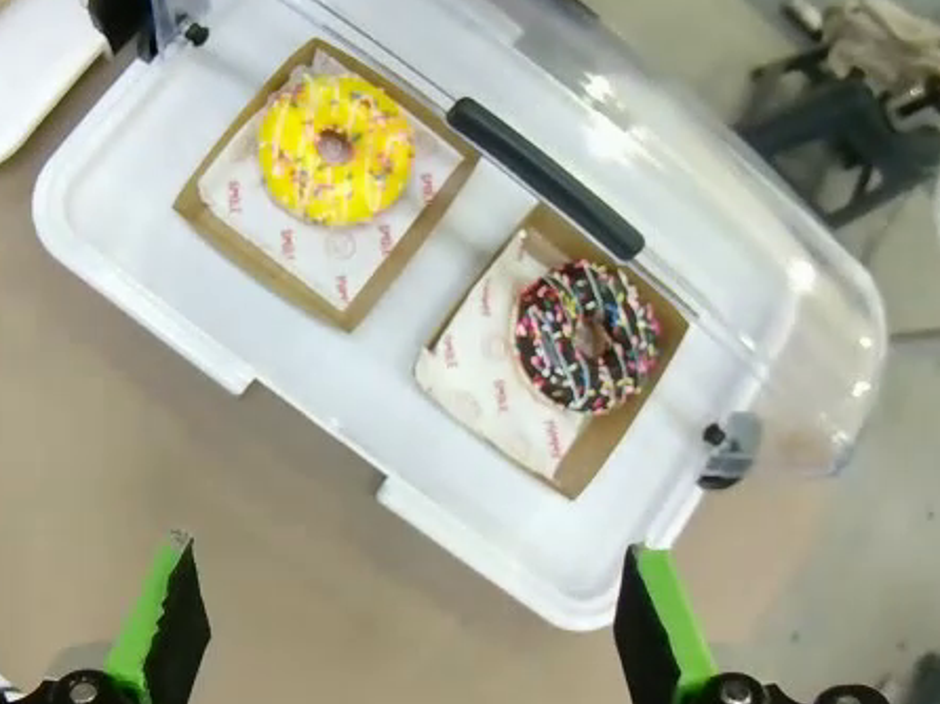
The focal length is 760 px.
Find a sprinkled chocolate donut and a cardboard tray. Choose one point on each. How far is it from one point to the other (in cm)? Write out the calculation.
Sprinkled chocolate donut: pixel (580, 300), depth ≈ 45.0 cm
Cardboard tray: pixel (226, 239), depth ≈ 44.6 cm
Offset across the image ≈ 21.6 cm
Depth offset = 45.0 − 44.6 = 0.4 cm
Distance = √(offset across the image² + depth offset²) = √(21.6² + 0.4²) = 21.6 cm
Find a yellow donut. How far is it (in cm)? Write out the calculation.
Position in the image: (338, 148)
Edge pixels: (260, 149), (414, 149)
Span in the image = 414 − 260 = 154 px
Real span ≈ 9.2 cm
Distance from the camera = focal length × real span / span in the image = 760 × 9.2 / 154 = 45.4 cm
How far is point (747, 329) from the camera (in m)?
0.309
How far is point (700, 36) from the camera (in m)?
1.496
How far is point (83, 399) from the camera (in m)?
0.442
